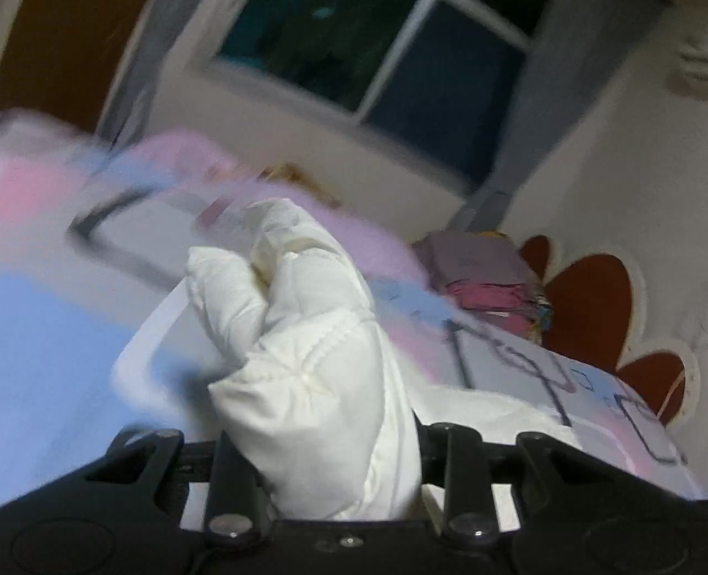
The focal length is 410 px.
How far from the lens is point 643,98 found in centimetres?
163.9

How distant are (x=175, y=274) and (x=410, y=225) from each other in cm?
178.4

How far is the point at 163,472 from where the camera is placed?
7.2 cm

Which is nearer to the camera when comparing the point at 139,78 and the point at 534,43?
the point at 139,78

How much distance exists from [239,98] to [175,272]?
62.41 inches

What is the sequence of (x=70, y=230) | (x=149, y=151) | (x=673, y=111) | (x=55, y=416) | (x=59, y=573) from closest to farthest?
(x=59, y=573)
(x=55, y=416)
(x=70, y=230)
(x=149, y=151)
(x=673, y=111)

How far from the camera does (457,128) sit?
6.490ft

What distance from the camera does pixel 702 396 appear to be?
977 millimetres

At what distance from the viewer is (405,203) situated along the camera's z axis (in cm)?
208.0

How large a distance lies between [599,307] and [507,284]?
441 mm

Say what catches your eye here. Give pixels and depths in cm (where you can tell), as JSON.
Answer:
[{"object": "red flower headboard", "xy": [592, 311], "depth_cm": 155.6}, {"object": "dark window", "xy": [384, 29]}]

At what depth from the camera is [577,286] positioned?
1.683 m

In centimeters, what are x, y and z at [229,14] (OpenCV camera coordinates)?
(-59.1, -130.4, 155.0)

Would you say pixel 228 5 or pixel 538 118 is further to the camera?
pixel 538 118

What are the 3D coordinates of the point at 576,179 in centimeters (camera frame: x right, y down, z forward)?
(126.4, -63.4, 202.1)

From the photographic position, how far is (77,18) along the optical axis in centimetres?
131.2

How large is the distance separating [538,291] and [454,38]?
1326 mm

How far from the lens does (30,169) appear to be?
446mm
